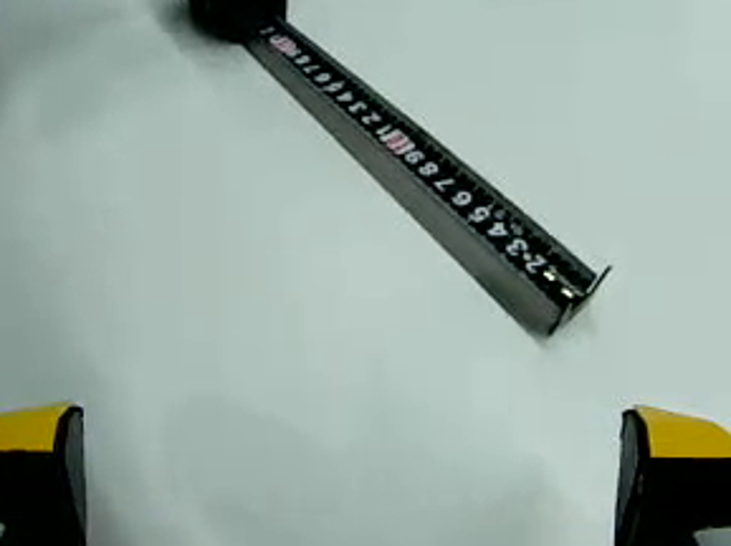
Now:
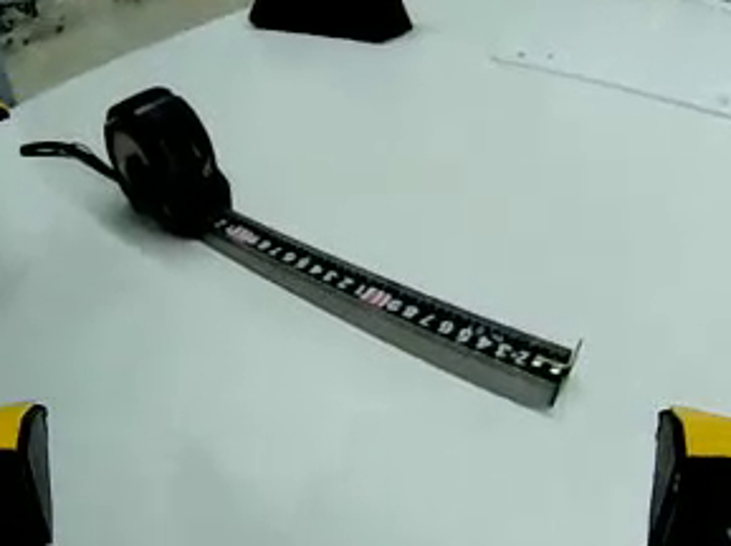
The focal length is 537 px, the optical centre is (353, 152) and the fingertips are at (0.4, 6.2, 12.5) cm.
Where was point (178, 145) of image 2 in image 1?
out of view
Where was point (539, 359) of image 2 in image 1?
[553, 273]
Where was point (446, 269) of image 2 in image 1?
[492, 134]
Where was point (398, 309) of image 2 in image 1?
[416, 163]
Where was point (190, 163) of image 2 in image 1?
out of view
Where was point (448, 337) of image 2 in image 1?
[461, 212]
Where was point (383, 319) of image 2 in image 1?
[397, 170]
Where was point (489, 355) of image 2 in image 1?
[499, 248]
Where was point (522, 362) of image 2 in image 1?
[533, 270]
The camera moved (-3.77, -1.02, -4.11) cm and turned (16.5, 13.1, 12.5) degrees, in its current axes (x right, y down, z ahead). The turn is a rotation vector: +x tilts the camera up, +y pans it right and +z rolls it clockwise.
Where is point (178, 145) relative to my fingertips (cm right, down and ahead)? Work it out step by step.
Match in image 1: out of view, so can't triangulate
Depth by eye ≈ 31.0 cm
Right of the camera ≈ -10.5 cm
Down from the camera ≈ -0.4 cm
Offset = (right, down, depth) - fingertips = (-10.5, -0.4, 31.0) - (0.4, 6.2, 12.5) = (-10.9, -6.6, 18.5) cm
If I closed now, would that point be between the fingertips? no
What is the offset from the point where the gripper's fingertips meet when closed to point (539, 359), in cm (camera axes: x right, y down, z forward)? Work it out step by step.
Match in image 1: (553, 273)
Lens distortion: too large to triangulate
Depth by eye ≈ 21.0 cm
Right of the camera ≈ 8.0 cm
Down from the camera ≈ 9.0 cm
Offset = (right, down, depth) - fingertips = (8.0, 9.0, 21.0) - (0.4, 6.2, 12.5) = (7.6, 2.8, 8.5) cm
If I closed now, would that point be between the fingertips? no
